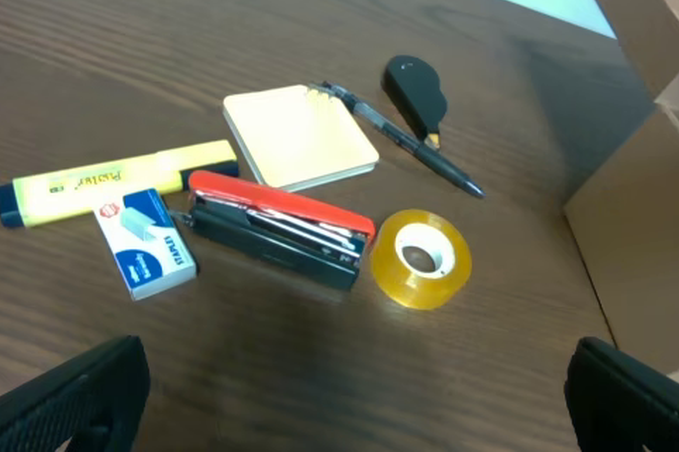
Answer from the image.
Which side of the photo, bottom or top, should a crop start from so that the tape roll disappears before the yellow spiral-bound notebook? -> bottom
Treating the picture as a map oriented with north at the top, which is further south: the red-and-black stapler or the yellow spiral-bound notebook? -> the red-and-black stapler
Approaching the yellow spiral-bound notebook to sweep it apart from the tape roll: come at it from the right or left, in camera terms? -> right
